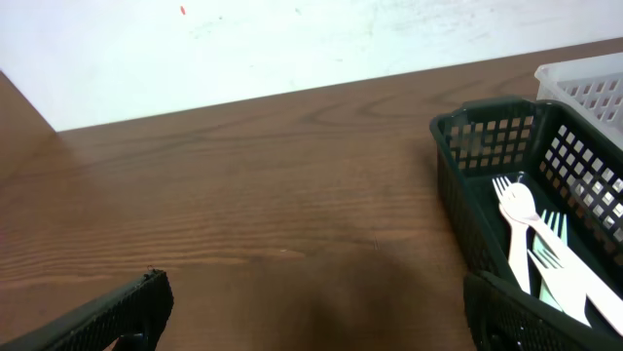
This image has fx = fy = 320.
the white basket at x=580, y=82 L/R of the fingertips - right
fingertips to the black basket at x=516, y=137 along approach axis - 0.238 meters
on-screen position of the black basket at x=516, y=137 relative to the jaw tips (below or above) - above
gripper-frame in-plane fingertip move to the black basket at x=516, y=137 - right 0.209 meters, down 0.035 meters
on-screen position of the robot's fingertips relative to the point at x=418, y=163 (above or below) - below
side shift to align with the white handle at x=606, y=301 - right 0.224 meters
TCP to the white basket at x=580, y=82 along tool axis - 0.287 meters
